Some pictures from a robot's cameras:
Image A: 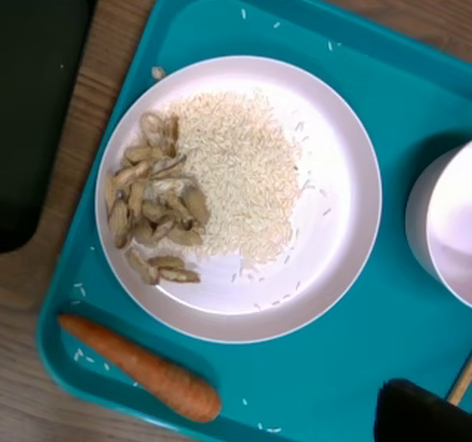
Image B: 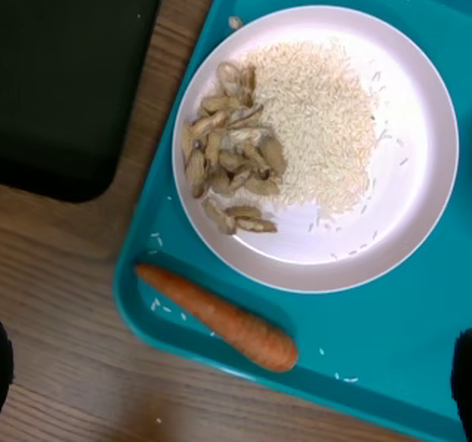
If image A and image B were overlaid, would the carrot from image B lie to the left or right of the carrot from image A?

right

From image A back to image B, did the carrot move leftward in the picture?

no

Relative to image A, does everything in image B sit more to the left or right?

right

